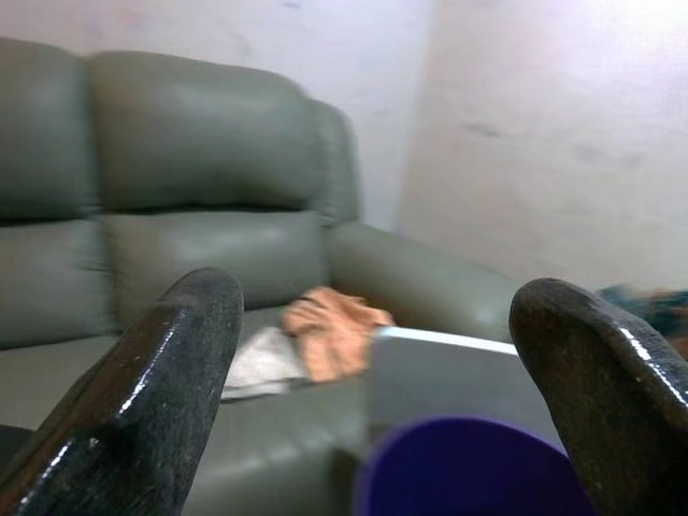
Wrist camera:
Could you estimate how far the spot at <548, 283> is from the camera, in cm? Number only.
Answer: 9.3
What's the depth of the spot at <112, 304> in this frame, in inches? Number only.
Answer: 35.1
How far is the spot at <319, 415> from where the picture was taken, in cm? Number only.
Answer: 72.4
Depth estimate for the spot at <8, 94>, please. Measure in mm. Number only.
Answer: 794
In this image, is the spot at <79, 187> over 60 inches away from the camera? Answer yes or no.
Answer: no
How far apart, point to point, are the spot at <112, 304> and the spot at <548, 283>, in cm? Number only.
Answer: 96.4
